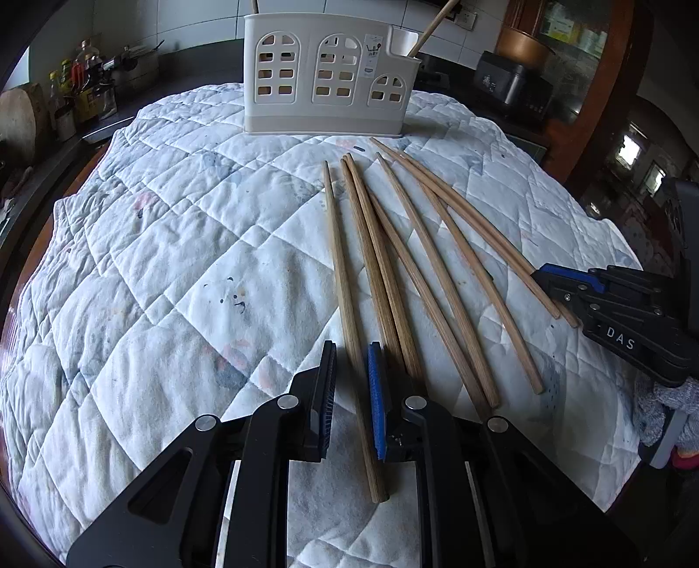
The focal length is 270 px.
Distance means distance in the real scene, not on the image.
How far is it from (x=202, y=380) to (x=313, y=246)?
102 mm

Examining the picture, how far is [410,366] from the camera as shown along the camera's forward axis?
12.3 centimetres

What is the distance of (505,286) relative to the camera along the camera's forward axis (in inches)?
6.83

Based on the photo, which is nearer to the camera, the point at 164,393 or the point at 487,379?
the point at 164,393

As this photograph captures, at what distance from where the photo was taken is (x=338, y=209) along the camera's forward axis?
0.191 metres

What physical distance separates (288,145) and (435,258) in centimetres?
19.0

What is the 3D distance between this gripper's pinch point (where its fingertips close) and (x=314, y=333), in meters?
0.021

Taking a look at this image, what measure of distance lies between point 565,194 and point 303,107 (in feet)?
1.362

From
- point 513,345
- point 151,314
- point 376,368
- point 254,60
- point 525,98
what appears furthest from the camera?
point 525,98

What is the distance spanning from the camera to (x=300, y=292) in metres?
0.144

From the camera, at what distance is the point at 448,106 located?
0.484 m

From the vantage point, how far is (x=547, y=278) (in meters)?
0.167

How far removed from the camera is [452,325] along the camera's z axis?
0.145 m

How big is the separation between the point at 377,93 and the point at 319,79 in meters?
0.067

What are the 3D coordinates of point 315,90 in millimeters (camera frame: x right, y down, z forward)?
(-40, -203, 230)

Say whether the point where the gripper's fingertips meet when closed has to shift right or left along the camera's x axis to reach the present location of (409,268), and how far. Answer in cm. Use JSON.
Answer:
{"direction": "right", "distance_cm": 3.5}

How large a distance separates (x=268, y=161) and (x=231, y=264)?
0.413ft

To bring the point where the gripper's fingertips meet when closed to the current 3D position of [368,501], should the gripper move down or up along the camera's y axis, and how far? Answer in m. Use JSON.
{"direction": "down", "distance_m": 0.058}

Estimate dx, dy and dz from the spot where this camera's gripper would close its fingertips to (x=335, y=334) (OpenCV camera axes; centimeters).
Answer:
(-0.8, -0.9, 0.3)

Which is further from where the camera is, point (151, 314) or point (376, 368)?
point (151, 314)

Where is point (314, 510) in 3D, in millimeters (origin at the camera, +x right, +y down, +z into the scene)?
(-16, 94, 81)

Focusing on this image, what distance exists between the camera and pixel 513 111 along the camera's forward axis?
0.714 meters

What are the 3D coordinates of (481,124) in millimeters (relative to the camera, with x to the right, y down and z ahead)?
(265, -326, 442)

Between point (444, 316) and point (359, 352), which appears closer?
point (359, 352)

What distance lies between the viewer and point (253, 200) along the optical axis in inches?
7.31

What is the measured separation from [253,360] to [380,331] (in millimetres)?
65

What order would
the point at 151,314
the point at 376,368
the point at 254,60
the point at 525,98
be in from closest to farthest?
the point at 376,368 → the point at 151,314 → the point at 254,60 → the point at 525,98
